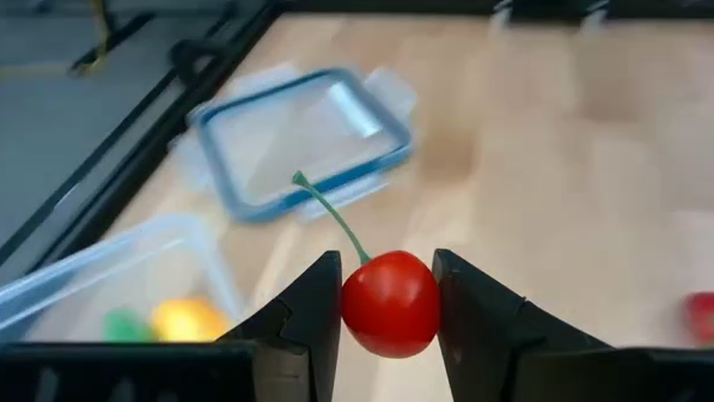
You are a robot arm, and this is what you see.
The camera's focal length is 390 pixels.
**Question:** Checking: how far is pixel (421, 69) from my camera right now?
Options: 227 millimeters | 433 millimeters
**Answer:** 433 millimeters

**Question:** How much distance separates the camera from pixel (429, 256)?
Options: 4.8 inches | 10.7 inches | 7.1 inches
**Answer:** 10.7 inches

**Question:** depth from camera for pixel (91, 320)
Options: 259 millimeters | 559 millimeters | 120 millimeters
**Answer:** 259 millimeters

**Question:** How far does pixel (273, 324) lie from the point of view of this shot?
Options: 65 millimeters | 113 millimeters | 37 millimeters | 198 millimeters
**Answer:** 65 millimeters

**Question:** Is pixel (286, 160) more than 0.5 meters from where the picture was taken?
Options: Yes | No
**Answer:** No

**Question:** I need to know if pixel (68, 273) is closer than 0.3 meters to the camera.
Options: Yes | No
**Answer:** Yes

